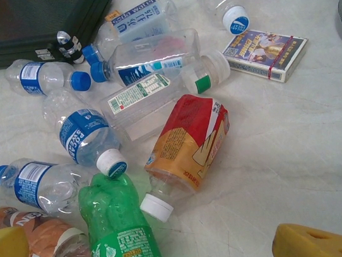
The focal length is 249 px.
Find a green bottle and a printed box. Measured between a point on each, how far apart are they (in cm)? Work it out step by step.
Green bottle: pixel (120, 246), depth ≈ 20.7 cm
Printed box: pixel (265, 53), depth ≈ 30.9 cm
Gap in the image plane ≈ 26.3 cm
Depth gap = 30.9 - 20.7 = 10.2 cm
Distance = √(gap in the image plane² + depth gap²) = √(26.3² + 10.2²) = 28.2 cm
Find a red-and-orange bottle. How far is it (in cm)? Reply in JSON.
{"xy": [190, 148], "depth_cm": 23.6}
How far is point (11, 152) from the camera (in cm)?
40.4
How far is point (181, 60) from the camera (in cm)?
31.4
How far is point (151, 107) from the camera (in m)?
0.281
